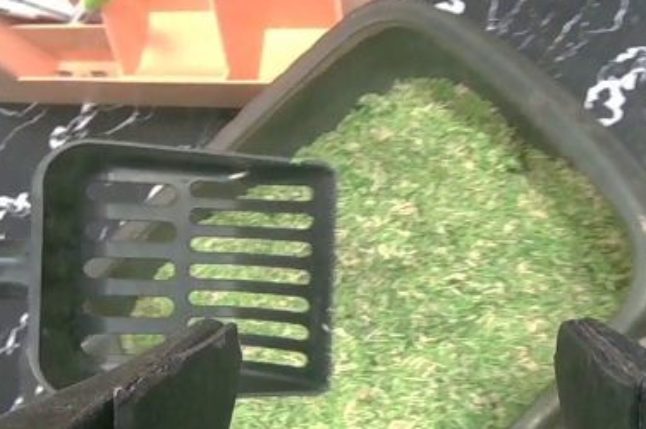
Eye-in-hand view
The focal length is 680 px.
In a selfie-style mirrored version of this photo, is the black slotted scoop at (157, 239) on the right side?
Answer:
Yes
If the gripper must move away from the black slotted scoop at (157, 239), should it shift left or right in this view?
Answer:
Right
